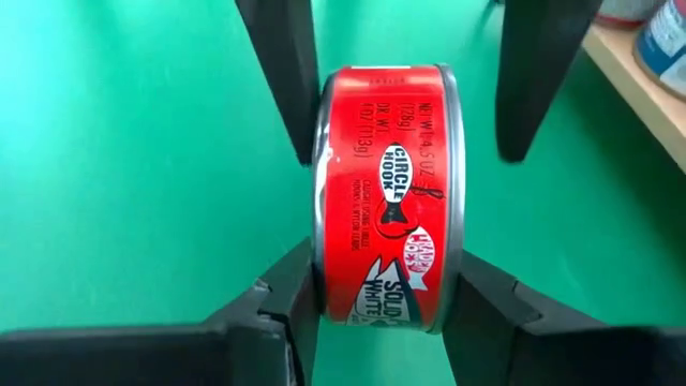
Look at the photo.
Q: the depth at the red round tin seen at (383, 193) in inches? Roughly is fine.
A: 3 inches
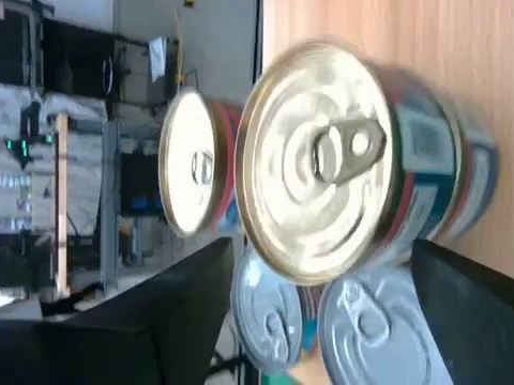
Q: the depth at the gold tin seen at (315, 160) in inches? Roughly is fine.
A: 5 inches
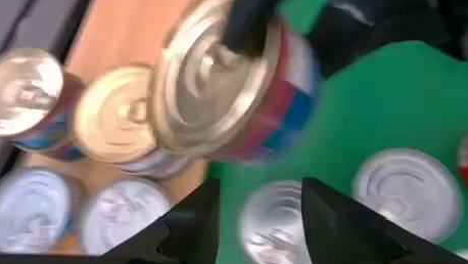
Q: the depth at the silver-lidded tin seen at (278, 228) in inches? Roughly is fine.
A: 12 inches
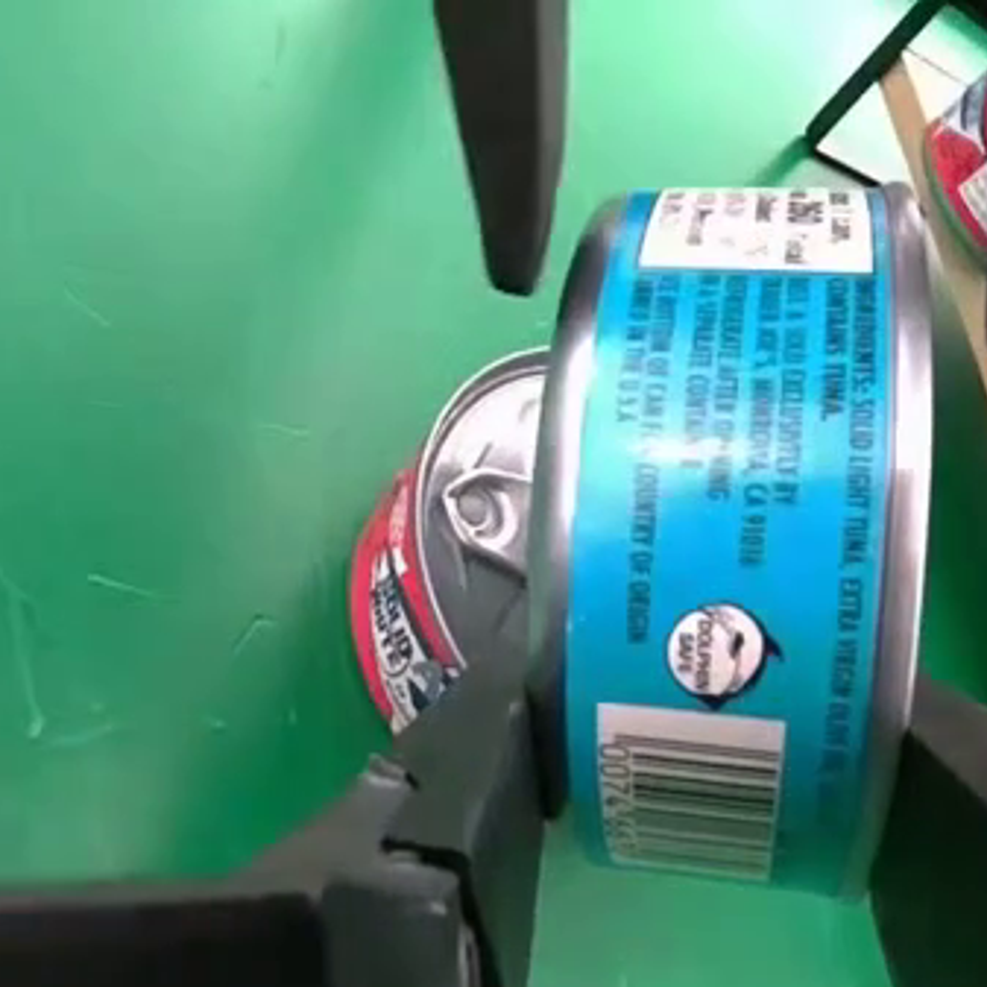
Q: the depth at the blue-labelled tin seen at (736, 502) in inches? Roughly is fine.
A: 3 inches
